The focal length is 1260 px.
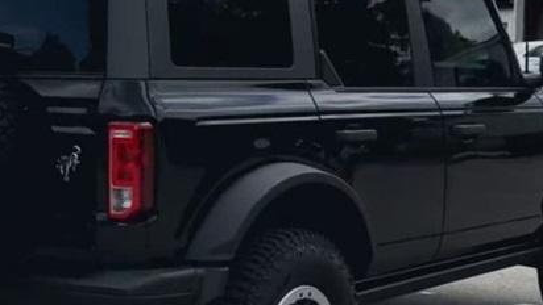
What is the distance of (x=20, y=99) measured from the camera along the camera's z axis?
160 inches

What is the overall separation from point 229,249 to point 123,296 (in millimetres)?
412

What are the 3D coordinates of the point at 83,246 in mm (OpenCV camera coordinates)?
(-604, 303, 4020)

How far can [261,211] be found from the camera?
423 cm

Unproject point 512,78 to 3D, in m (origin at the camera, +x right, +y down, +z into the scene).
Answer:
(1.17, -0.36, 6.19)

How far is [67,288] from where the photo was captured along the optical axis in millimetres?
3965

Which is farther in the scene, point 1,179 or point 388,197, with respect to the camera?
point 388,197

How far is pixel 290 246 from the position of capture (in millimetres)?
4355

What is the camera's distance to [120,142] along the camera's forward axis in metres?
3.94

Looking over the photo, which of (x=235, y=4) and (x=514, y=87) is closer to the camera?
(x=235, y=4)

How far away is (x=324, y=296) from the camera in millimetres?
4493

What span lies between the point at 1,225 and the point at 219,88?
2.93ft

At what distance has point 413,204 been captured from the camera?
524cm

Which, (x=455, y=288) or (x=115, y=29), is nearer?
(x=115, y=29)

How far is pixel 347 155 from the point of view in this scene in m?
4.80

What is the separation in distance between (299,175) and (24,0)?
114 cm

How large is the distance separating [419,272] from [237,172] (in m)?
1.47

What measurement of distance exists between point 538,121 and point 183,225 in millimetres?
2655

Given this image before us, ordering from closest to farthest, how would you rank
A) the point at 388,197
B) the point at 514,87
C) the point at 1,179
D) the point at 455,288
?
the point at 1,179, the point at 388,197, the point at 514,87, the point at 455,288

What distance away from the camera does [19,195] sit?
402 centimetres

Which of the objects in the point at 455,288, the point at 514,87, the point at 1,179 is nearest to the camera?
the point at 1,179

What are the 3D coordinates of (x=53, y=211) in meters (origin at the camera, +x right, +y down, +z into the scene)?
(-0.71, 0.19, 4.05)

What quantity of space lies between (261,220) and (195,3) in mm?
795
